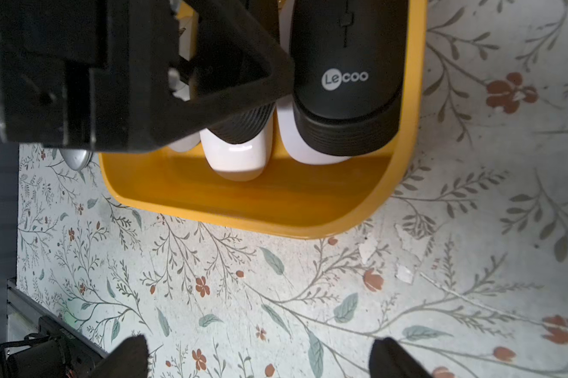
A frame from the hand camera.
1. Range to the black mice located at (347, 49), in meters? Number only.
0.137
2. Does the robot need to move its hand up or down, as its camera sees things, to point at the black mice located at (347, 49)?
up
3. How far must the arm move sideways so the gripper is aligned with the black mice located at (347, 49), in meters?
right 0.039
